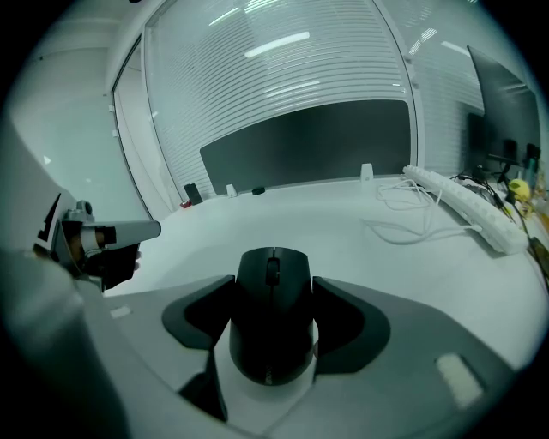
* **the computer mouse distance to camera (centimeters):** 8.0
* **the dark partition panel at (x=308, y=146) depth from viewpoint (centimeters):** 37.5
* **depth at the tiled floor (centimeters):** Not found
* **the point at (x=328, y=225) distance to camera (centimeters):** 22.7
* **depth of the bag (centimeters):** No bag in this image
